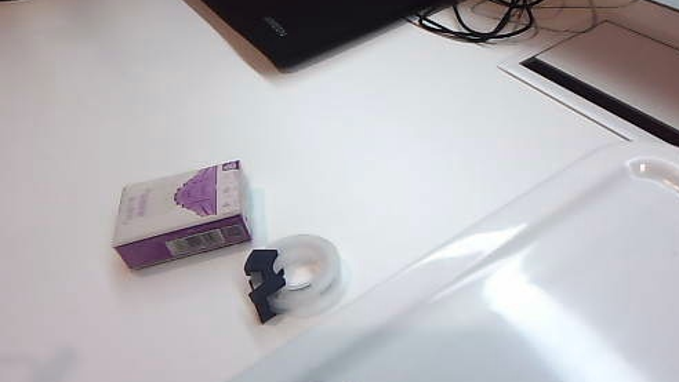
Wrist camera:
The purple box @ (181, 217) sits 0.364 m from the camera.
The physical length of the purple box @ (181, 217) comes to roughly 0.077 m.
